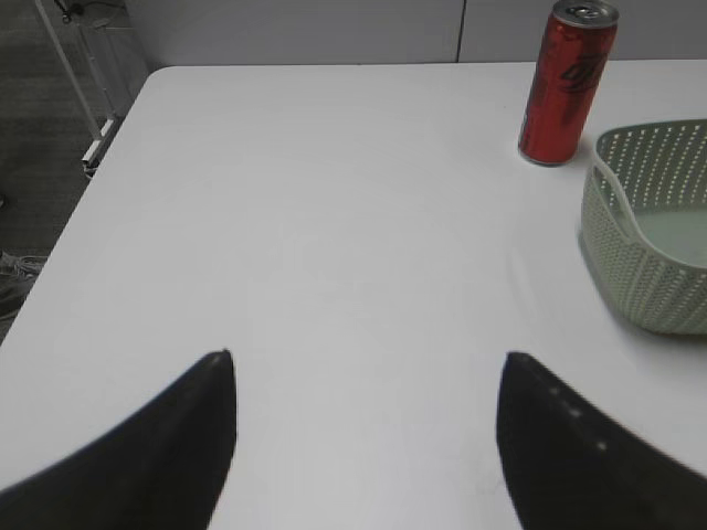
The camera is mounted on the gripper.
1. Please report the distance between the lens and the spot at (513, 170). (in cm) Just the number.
53.8
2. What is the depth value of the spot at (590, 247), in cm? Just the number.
43.5
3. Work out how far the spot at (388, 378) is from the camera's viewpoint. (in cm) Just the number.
38.6
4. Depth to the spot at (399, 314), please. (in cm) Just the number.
42.4
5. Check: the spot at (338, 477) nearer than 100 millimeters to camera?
No
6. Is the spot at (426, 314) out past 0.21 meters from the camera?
Yes
